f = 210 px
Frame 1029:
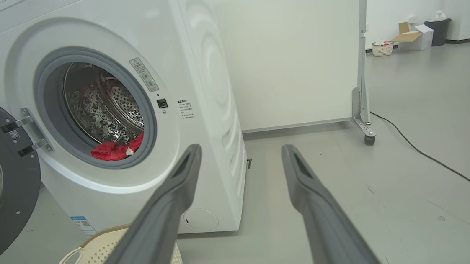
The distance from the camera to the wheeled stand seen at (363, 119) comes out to one hundred centimetres.
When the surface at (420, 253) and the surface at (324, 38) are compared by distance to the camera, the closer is the surface at (420, 253).
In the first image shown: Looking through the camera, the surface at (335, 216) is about seven centimetres away.
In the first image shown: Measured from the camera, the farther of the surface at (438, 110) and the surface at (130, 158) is the surface at (438, 110).
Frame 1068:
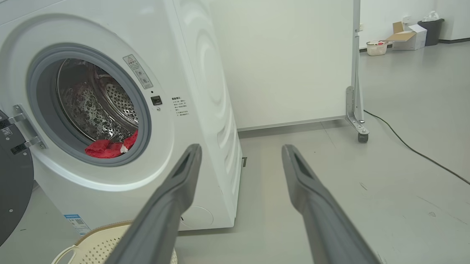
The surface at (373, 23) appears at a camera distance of two hundred fifty centimetres.
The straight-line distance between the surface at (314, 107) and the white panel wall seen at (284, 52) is thirty centimetres.
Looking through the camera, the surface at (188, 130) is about forty-nine centimetres away.
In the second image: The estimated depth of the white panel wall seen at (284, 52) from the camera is ninety-two centimetres.
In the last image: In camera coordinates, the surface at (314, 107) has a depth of one hundred two centimetres.
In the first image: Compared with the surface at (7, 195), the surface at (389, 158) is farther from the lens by thirty-four centimetres.
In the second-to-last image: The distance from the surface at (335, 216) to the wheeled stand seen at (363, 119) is one hundred ten centimetres.
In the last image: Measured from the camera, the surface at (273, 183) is eighty centimetres away.
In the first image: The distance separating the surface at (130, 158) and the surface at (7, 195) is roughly twenty-nine centimetres.
